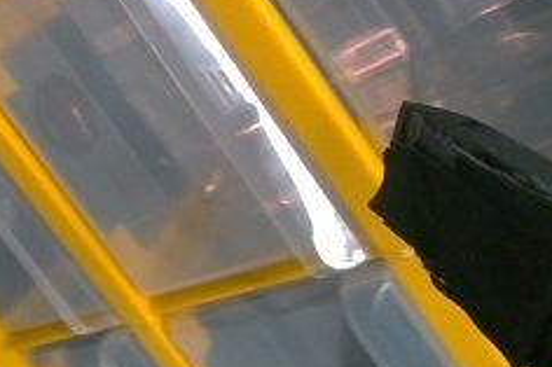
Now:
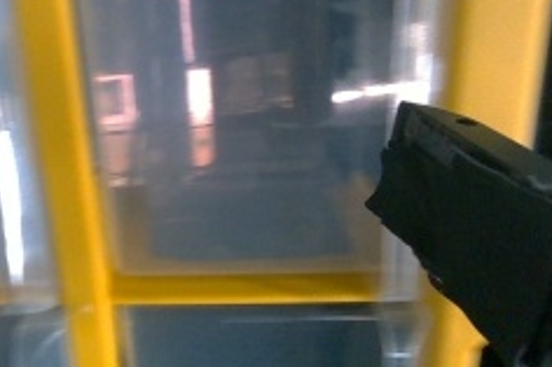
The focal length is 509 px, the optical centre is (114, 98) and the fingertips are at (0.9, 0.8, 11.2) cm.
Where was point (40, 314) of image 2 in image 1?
[354, 271]
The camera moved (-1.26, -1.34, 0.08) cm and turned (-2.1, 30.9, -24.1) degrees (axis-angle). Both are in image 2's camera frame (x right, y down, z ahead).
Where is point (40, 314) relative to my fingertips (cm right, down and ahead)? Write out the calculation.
In image 1: (354, 271)
Lens distortion: small
Corrected for the turn = (354, 271) rotated by (2.1, -30.9, 24.1) degrees = (-10, 262)
Shift in y = 262 − 314 = -52 px
Pixels from centre = 262 − 98 = 164 px
Depth = (focal length × move down − pixels from centre × move ahead) ÷ shift = (509 × (-1.34) − 164 × 0.08) ÷ (-52) = (-682.06 − 13.12) ÷ (-52) = -695.18 ÷ (-52) = 13.4 cm
Right of the camera = (x − centre x) × depth ÷ focal length = (40 − 114) × 13.4 ÷ 509 = -1.9 cm
Down from the camera = (y − centre y) × depth ÷ focal length = (314 − 98) × 13.4 ÷ 509 = 5.7 cm
Offset = (right, down, depth) − fingertips = (-1.9, 5.7, 13.4) − (0.9, 0.8, 11.2) = (-2.8, 4.9, 2.2) cm
Between the fingers? no
